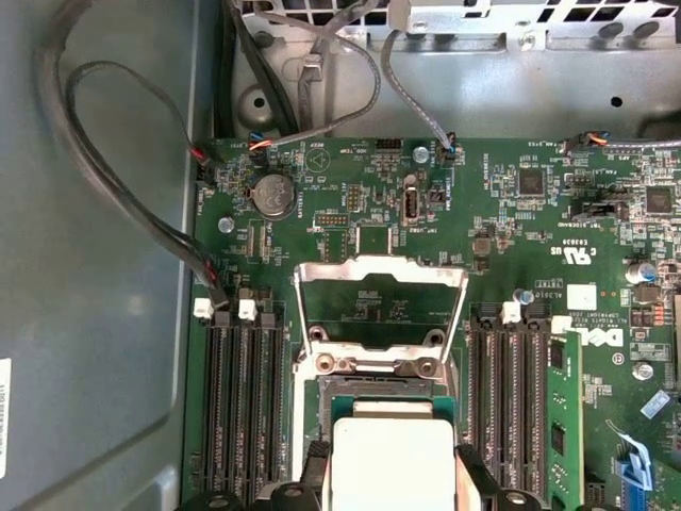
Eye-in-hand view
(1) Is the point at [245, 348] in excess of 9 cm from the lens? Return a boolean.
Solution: true
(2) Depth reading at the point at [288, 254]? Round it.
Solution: approx. 20 cm
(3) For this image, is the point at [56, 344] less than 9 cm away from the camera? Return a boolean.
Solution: false
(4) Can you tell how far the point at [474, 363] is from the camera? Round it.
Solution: approx. 19 cm
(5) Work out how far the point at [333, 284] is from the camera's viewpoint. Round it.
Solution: approx. 19 cm
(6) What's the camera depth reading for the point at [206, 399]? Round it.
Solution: approx. 20 cm
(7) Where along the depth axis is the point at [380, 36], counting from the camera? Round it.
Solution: approx. 22 cm
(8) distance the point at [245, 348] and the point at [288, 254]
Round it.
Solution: approx. 5 cm
